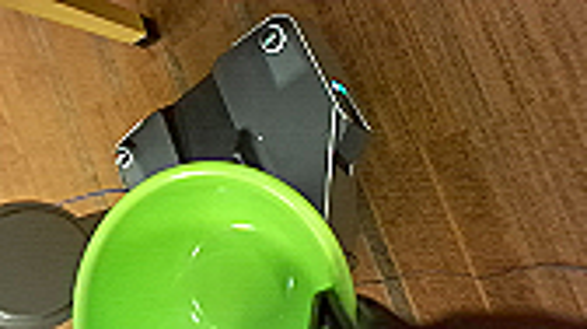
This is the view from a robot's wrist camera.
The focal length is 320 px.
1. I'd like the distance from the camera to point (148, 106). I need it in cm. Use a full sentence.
From the lens, point (148, 106) is about 117.7 centimetres away.
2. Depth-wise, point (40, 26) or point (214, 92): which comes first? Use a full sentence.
Comparing how far point (40, 26) and point (214, 92) are from the camera, the nearer is point (214, 92).
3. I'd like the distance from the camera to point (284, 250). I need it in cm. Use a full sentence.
Point (284, 250) lies at roughly 17.4 centimetres from the camera.
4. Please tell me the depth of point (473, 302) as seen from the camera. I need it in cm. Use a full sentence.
The estimated depth of point (473, 302) from the camera is 82.9 centimetres.
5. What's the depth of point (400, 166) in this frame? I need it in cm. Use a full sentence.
The estimated depth of point (400, 166) from the camera is 85.7 centimetres.
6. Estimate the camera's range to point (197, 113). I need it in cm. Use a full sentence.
In camera coordinates, point (197, 113) has a depth of 78.7 centimetres.
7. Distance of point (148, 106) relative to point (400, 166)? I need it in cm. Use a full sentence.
Taking depth into account, point (400, 166) and point (148, 106) are 91.7 centimetres apart.
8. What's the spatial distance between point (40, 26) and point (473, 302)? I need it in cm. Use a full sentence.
The distance from point (40, 26) to point (473, 302) is 190.7 centimetres.
